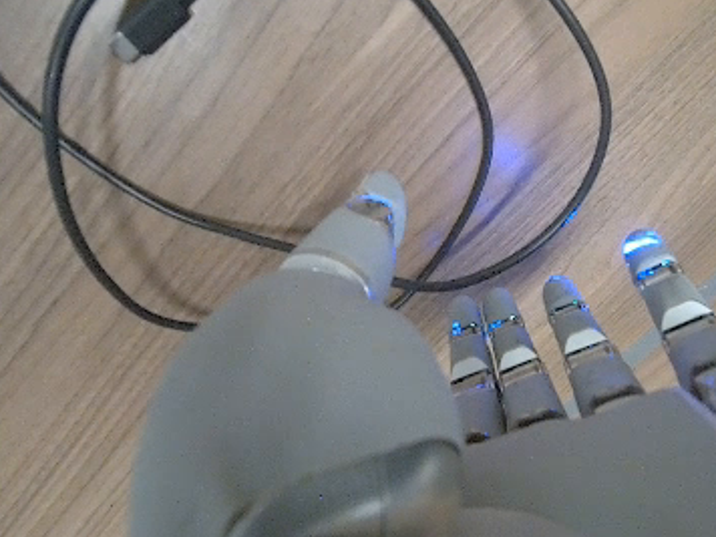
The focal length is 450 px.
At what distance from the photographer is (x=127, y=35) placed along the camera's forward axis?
17.1cm

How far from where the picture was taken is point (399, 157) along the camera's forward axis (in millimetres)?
203

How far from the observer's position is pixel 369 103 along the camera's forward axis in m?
0.192

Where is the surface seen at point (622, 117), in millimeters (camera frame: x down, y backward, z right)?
(-67, -206, 129)

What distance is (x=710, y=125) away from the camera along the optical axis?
0.212m

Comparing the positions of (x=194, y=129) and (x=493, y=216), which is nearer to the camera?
(x=194, y=129)

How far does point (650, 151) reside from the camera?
0.215 metres

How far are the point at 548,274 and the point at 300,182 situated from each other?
14.1 cm

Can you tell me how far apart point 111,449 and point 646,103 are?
1.049 feet

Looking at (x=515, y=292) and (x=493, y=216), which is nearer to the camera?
(x=493, y=216)

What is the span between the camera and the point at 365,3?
6.98 inches

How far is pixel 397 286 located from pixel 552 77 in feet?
0.370

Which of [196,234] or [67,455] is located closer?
[196,234]

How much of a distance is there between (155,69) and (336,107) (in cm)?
6.5

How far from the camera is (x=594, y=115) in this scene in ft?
0.665

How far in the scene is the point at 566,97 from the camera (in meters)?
0.199

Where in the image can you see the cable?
(604, 109)

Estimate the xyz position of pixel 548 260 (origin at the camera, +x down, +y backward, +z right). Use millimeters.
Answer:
(-4, -236, 106)
